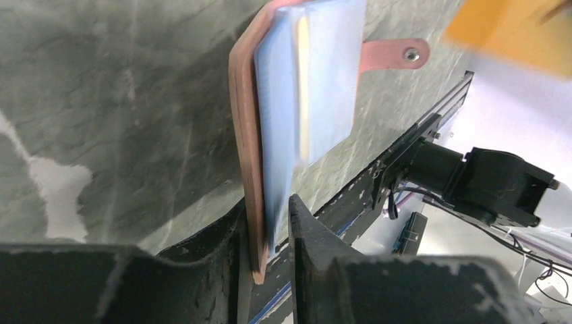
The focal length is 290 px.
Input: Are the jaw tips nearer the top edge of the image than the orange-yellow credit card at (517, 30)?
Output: Nope.
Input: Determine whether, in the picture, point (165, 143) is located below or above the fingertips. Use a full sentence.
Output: Point (165, 143) appears above the fingertips in the picture.
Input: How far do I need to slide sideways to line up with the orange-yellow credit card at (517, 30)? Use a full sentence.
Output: The TCP must translate sideways to align with the orange-yellow credit card at (517, 30), by 9.2 cm right.
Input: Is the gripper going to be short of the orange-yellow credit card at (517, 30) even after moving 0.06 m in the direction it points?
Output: Nope
